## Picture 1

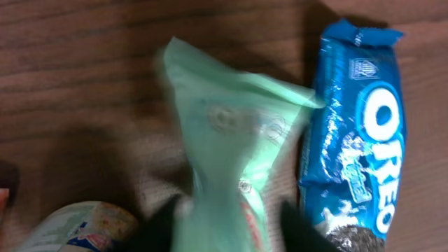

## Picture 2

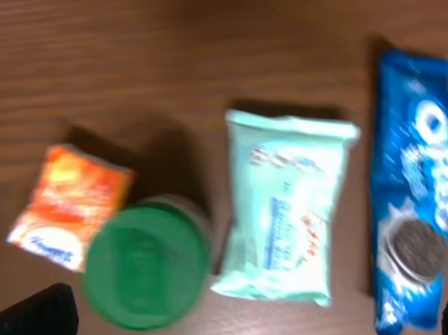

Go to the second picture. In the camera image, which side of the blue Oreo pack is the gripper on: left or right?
left

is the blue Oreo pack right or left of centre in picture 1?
right

